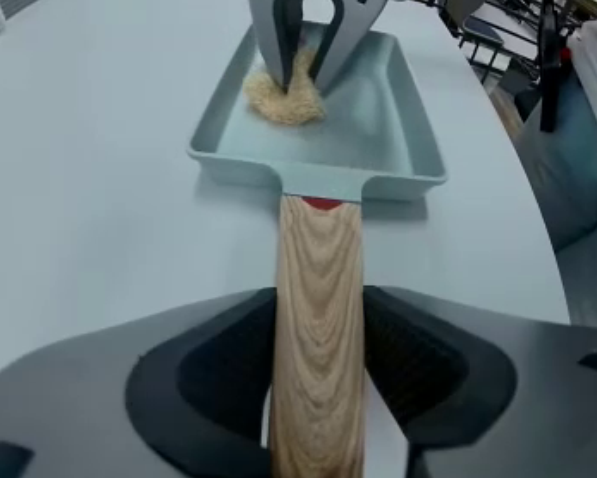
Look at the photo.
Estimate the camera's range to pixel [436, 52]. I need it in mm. 269 millimetres.
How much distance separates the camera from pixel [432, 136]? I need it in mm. 156 millimetres.
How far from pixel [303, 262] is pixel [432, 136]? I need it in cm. 12.9 centimetres.
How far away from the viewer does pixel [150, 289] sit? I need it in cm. 14.6 centimetres.
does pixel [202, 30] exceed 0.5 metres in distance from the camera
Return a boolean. False
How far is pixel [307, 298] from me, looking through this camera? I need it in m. 0.107 metres.
